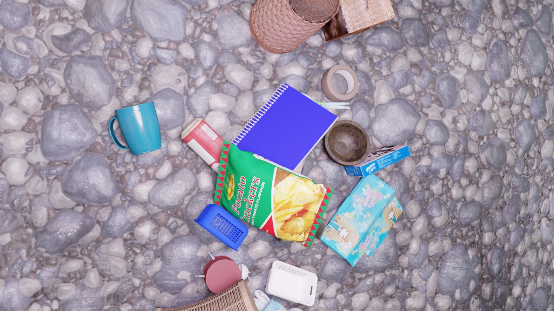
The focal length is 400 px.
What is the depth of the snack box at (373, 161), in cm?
105.2
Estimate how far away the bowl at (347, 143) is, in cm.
103.3
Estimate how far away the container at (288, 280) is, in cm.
98.7
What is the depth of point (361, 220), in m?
1.023
